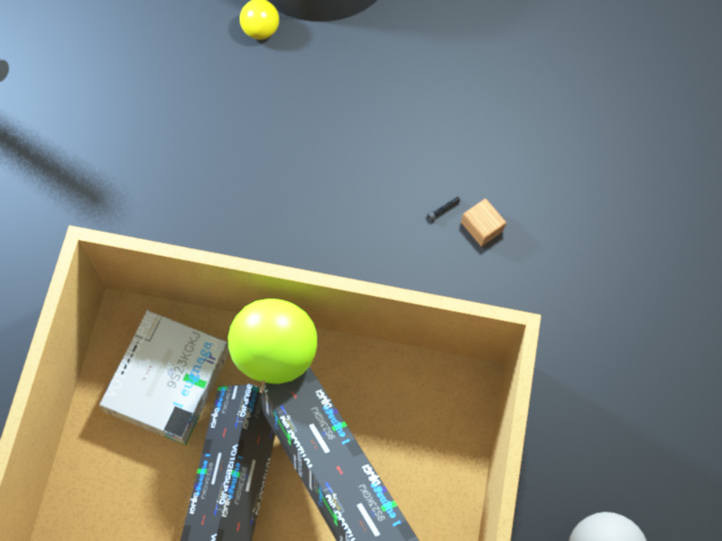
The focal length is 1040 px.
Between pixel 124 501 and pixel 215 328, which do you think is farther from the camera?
pixel 215 328

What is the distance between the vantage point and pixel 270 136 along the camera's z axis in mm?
1042

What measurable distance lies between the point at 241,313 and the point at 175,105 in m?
0.304

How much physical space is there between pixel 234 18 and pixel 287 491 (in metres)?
0.497

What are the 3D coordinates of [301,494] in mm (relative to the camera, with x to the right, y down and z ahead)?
(-52, 197, 913)

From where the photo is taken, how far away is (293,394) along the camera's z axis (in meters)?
0.857

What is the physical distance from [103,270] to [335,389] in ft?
0.771

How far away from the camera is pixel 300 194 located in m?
1.020

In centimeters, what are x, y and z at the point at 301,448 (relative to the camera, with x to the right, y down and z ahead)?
(-4.7, 14.1, 82.0)

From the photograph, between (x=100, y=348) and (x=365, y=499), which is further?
(x=100, y=348)

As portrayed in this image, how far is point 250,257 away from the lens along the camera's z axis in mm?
994

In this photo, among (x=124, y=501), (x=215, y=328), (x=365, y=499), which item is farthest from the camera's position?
(x=215, y=328)

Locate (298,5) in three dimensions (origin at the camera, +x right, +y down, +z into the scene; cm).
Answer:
(-6.5, -27.2, 106.8)

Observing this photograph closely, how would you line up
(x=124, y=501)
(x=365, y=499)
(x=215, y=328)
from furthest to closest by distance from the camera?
1. (x=215, y=328)
2. (x=124, y=501)
3. (x=365, y=499)

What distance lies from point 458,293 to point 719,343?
0.820 feet

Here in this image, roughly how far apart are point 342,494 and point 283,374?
108 millimetres

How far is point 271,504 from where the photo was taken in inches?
35.78

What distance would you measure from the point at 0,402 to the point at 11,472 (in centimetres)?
14.1

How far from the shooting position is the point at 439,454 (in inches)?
36.57

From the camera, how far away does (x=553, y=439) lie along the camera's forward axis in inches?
37.01

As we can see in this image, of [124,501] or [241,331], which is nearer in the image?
[241,331]

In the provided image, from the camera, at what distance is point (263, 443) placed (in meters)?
0.888

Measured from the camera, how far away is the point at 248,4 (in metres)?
1.056
